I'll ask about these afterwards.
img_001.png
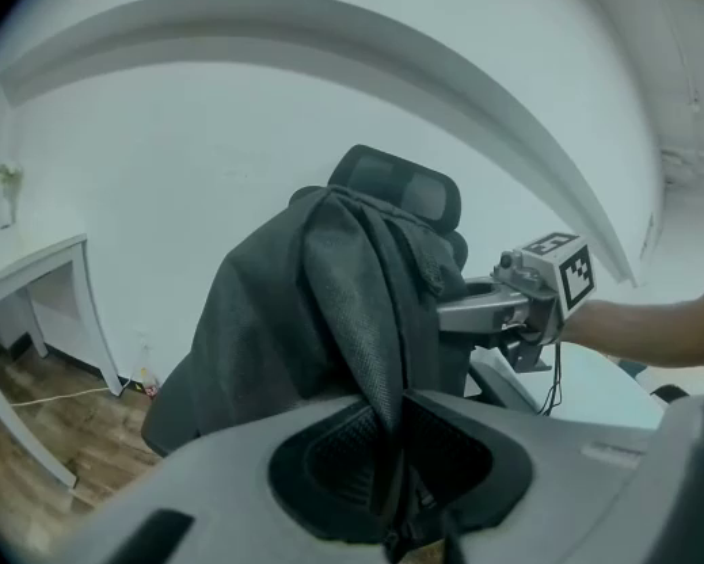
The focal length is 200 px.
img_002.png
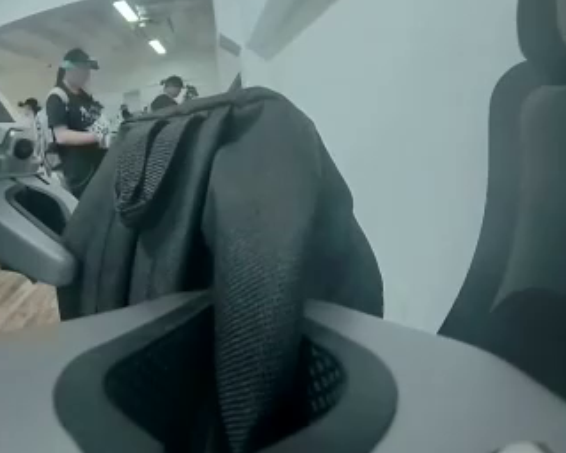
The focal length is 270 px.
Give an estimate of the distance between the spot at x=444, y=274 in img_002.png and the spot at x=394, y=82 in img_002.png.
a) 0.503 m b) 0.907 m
a)
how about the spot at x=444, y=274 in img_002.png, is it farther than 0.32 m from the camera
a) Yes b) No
a)
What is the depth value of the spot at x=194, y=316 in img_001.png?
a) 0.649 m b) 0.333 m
a)
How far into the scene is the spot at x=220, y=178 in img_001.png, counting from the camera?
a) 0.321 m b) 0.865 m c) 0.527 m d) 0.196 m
c)
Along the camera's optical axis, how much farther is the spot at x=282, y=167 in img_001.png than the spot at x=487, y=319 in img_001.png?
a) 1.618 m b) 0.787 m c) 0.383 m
c)
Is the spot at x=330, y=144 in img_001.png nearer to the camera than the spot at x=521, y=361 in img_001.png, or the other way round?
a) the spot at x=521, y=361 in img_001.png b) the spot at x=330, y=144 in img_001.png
a)
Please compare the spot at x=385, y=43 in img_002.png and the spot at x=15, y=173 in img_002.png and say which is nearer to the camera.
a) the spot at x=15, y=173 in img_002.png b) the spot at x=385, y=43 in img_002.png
a)
